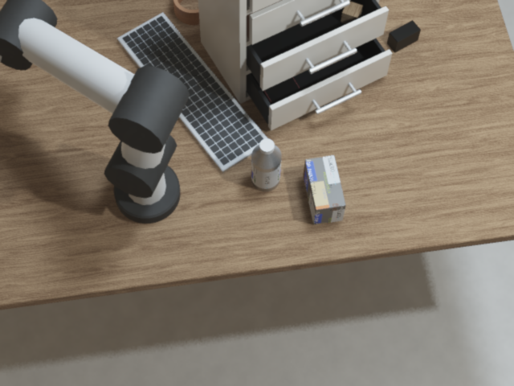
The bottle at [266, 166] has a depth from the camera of seven feet.
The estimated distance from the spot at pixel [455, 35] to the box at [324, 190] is two feet.
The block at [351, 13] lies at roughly seven feet from the camera.
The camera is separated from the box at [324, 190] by seven feet.
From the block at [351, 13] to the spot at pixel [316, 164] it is one foot.
